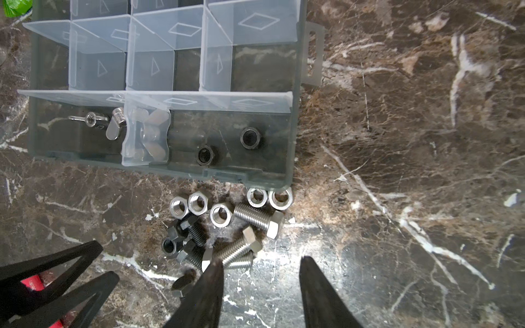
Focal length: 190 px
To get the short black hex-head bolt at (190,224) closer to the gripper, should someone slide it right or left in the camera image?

Right.

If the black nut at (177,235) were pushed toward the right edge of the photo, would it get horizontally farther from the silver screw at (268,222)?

No.

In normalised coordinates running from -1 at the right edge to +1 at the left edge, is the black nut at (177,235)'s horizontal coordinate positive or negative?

Positive.

